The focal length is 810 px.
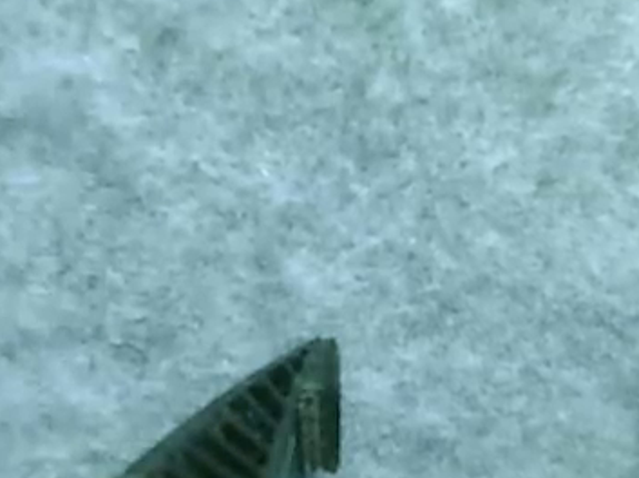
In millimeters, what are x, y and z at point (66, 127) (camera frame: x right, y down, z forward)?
(-37, -16, 123)

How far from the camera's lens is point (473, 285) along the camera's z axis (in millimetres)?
122

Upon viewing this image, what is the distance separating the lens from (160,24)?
0.399 ft

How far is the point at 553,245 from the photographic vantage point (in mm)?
121

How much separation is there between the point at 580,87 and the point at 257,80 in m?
0.049

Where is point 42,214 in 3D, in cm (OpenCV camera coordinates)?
(-4.0, -0.4, 12.4)

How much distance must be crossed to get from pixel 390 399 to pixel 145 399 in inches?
1.42

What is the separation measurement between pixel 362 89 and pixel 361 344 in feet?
0.126

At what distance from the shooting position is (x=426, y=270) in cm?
12.2

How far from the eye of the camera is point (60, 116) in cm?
12.3

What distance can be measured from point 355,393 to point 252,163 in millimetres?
38

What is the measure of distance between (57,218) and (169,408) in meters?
0.032

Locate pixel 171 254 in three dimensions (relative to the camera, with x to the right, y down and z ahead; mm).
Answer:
(-22, 2, 123)

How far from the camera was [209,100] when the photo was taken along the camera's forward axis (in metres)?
0.122

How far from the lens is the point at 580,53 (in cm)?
11.9

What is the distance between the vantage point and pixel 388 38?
0.120 meters

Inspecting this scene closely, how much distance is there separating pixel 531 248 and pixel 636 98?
0.028 m

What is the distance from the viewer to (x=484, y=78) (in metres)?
0.120
